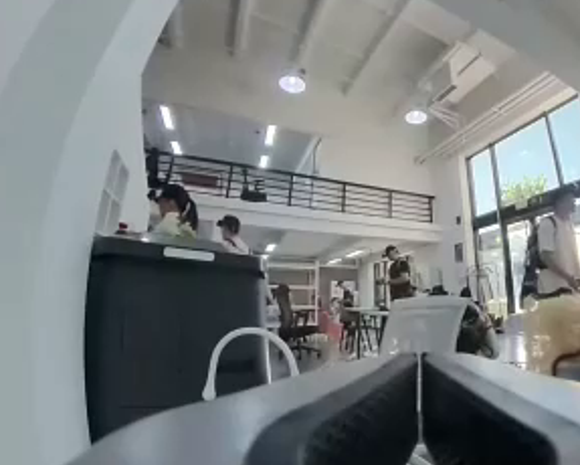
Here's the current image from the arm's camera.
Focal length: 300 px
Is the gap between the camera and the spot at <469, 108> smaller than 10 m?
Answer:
yes
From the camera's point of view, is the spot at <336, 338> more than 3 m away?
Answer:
yes
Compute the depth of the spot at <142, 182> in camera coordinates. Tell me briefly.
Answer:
It's roughly 3.7 m from the lens.
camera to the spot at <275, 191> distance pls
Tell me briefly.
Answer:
About 6.9 m from the camera.
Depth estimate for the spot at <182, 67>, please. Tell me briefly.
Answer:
I'd say 5.9 m.
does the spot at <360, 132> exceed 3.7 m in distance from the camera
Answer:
yes
